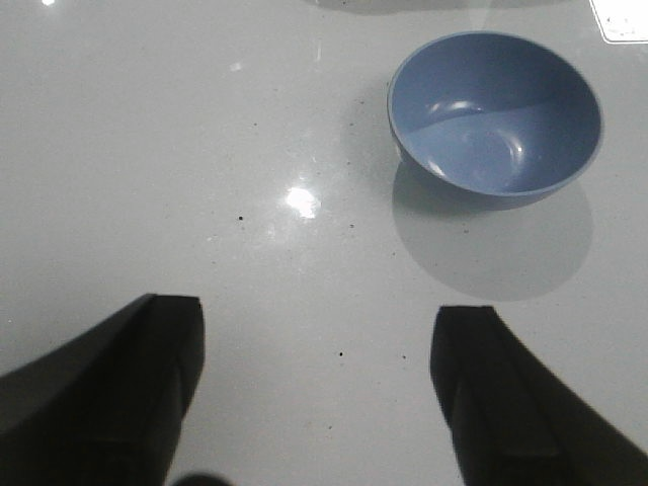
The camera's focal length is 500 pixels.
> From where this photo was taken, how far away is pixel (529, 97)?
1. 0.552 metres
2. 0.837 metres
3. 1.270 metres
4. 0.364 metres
4. 0.364 metres
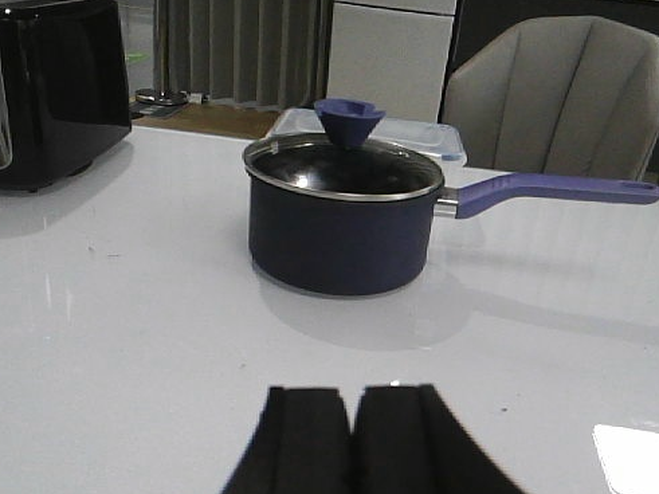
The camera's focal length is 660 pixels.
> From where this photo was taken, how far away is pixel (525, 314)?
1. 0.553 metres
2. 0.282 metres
1. 0.553 metres
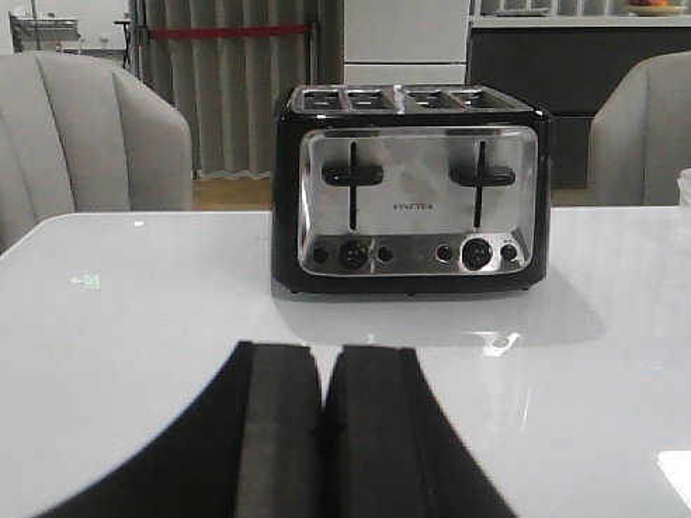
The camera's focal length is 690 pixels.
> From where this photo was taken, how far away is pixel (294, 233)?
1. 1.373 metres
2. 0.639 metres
2. 0.639 metres
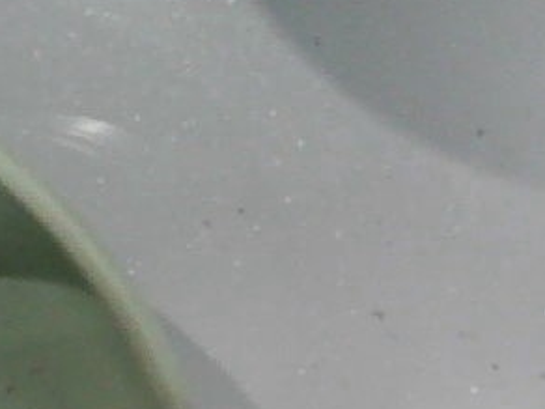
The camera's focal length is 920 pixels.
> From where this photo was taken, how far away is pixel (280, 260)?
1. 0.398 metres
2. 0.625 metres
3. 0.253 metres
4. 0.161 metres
4. 0.161 metres
